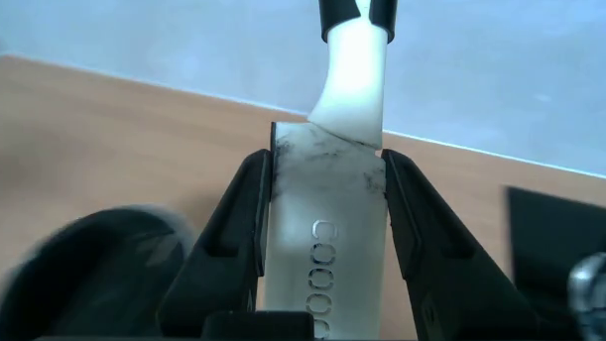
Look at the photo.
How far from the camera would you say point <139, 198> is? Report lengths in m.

Looks like 0.529 metres.

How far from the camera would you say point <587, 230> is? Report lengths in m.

Looks like 0.445 metres.

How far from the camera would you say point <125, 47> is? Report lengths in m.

Looks like 0.715 metres.

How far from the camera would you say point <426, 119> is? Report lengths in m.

Looks like 0.543 metres.

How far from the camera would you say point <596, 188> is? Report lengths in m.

Looks like 0.494 metres.

